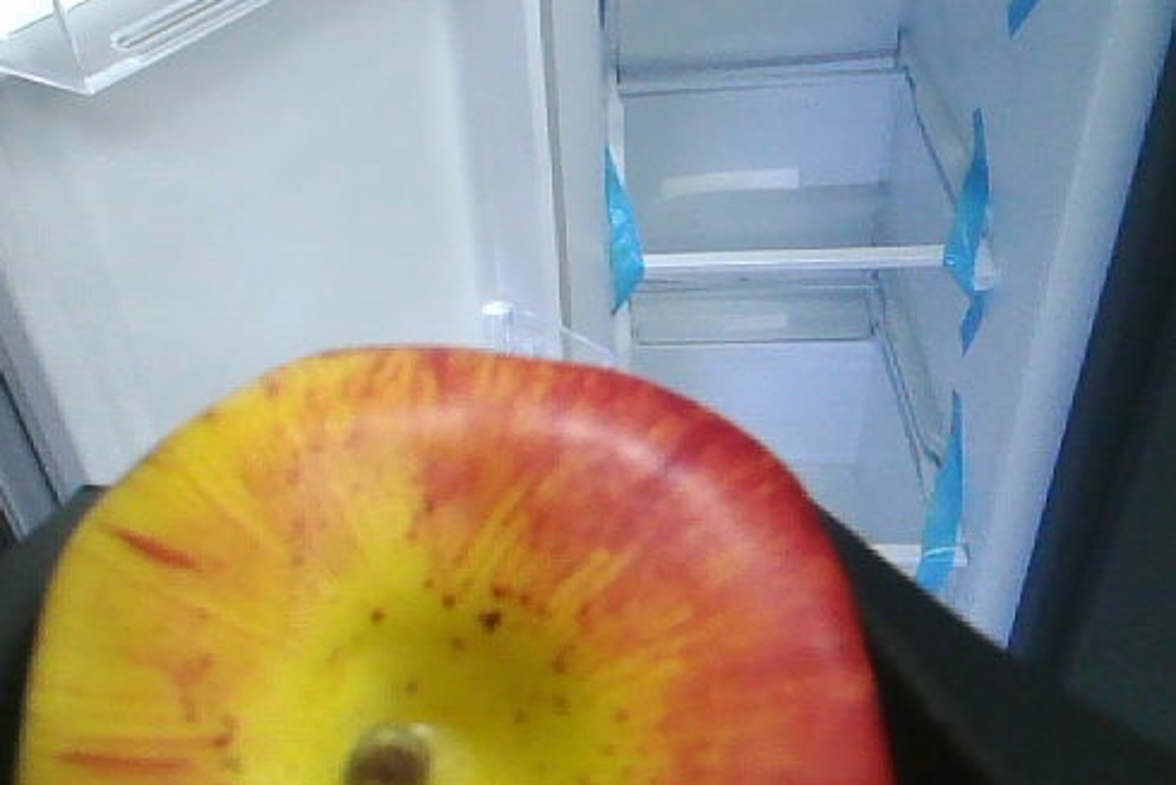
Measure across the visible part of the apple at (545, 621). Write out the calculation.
Actual size ~ 5.9 cm
Edges: (42, 621), (858, 621)
Size in the image = 858 - 42 = 816 px
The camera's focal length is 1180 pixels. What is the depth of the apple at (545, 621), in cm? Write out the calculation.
Distance from the camera = focal length * actual size / size in the image = 1180 * 5.9 / 816 = 8.5 cm
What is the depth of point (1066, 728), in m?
0.079
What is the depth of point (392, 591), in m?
0.084
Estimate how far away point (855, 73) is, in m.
1.201
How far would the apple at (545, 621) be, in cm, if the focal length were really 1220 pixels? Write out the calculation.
Distance from the camera = focal length * actual size / size in the image = 1220 * 5.9 / 816 = 8.8 cm
